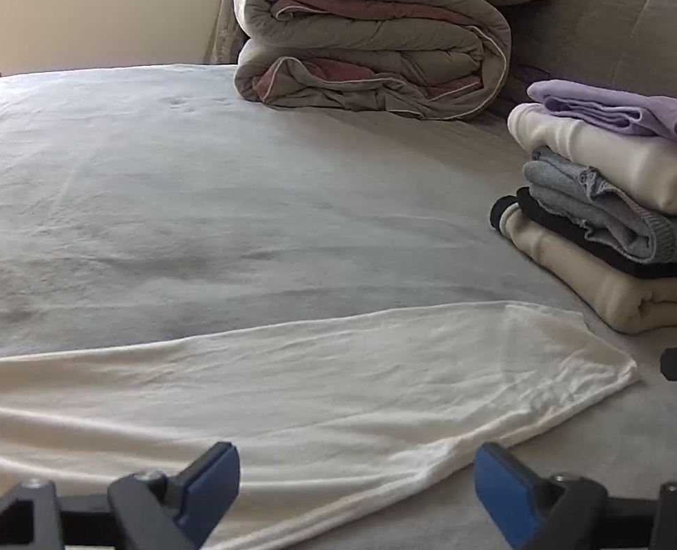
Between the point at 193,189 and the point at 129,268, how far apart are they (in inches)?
5.96

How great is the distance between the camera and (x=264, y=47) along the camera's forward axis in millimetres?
857

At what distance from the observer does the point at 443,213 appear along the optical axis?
48.9 centimetres

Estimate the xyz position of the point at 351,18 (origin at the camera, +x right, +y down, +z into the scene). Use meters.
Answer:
(0.019, -0.451, 0.831)

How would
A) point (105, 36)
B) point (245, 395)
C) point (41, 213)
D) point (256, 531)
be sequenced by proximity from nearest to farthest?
point (256, 531)
point (245, 395)
point (41, 213)
point (105, 36)

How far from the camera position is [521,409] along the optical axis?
252 millimetres

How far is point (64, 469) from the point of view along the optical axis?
0.183 meters

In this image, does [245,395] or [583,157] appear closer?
[245,395]

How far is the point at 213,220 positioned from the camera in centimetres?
40.8

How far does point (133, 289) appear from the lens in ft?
1.014

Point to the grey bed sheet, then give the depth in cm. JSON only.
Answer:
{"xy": [120, 201], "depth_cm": 42.4}

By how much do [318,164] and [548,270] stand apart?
27.5 centimetres

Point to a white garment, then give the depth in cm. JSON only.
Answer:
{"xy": [224, 395], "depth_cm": 23.9}

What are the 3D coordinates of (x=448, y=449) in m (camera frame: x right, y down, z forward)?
(0.050, 0.079, 0.223)

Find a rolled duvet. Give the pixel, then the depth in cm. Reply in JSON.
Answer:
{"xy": [370, 35], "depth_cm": 84.7}

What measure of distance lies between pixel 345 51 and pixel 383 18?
94mm

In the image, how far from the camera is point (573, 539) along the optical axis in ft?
0.227

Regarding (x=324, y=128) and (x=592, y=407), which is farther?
(x=324, y=128)

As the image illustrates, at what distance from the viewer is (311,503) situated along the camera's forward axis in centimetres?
18.8

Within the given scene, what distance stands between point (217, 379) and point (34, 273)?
16.6 cm
